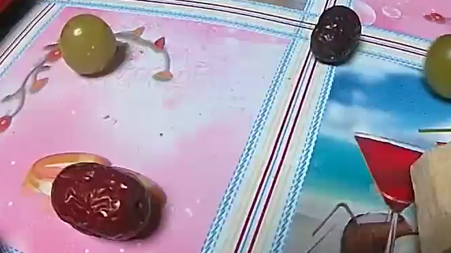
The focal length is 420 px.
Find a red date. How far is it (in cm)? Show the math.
Position in the image: (102, 200)
Opposite edges: (97, 237), (111, 166)
Size in the image = √((111 - 97)² + (237 - 166)²) = 72 px
Physical size ≈ 2.1 cm
Depth = focal length · physical size / size in the image = 420 · 2.1 / 72 = 12.2 cm
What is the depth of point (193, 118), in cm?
15.2
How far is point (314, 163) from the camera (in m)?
0.14
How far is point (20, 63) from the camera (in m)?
0.17
